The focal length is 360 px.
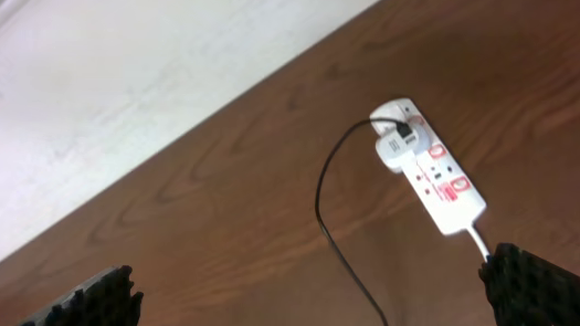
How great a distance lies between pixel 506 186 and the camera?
1.497 feet

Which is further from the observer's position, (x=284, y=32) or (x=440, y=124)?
(x=284, y=32)

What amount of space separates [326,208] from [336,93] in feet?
0.66

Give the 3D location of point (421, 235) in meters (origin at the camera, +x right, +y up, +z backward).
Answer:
(0.177, -0.098, -0.480)

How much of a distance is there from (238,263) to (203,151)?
0.24 m

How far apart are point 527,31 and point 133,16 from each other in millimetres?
570

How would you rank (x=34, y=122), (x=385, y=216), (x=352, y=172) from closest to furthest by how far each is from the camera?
(x=385, y=216), (x=352, y=172), (x=34, y=122)

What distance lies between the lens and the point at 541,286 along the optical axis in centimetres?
7.4

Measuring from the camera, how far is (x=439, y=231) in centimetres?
47.3

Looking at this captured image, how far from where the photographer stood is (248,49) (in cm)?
63.5

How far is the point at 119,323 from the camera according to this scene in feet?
0.29

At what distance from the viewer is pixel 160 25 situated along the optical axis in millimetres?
543

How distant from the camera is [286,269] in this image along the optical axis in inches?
21.74

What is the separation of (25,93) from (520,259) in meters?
0.67

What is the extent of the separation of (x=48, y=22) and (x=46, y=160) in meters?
0.30

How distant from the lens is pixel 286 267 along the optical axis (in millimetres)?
553

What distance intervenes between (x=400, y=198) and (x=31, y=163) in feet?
2.17

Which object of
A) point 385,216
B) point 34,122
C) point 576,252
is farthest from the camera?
point 34,122

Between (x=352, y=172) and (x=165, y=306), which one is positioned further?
(x=165, y=306)

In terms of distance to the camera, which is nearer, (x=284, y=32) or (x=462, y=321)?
(x=462, y=321)

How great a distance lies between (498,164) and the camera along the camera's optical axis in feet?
1.54

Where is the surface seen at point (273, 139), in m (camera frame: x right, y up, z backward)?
(-0.029, 0.042, -0.643)

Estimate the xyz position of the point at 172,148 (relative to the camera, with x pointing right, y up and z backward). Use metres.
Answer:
(-0.245, 0.031, -0.756)
